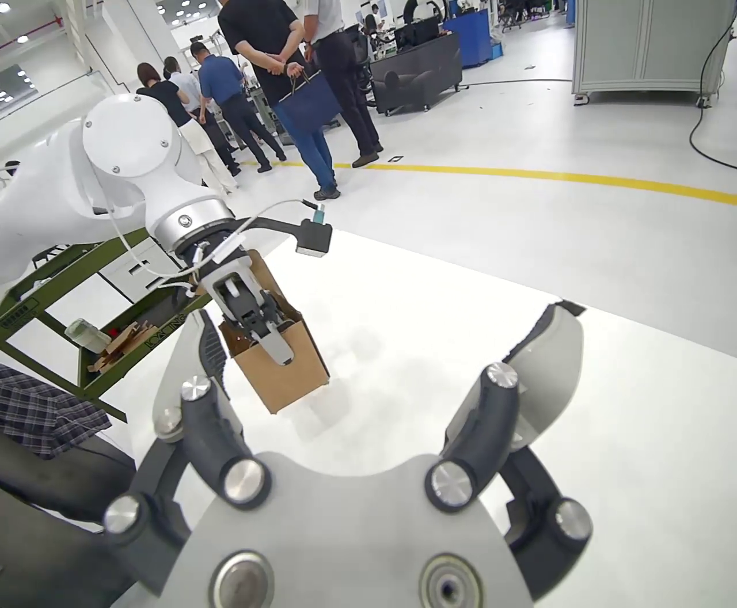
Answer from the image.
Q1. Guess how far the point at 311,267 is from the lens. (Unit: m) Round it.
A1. 0.61 m

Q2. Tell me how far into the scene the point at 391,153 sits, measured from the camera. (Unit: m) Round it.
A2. 2.39 m

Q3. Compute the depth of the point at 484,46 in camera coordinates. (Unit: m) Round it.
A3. 3.03 m

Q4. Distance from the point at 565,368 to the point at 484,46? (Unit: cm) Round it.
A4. 441 cm

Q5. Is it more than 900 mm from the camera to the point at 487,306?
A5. No

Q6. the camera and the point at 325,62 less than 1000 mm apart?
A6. No

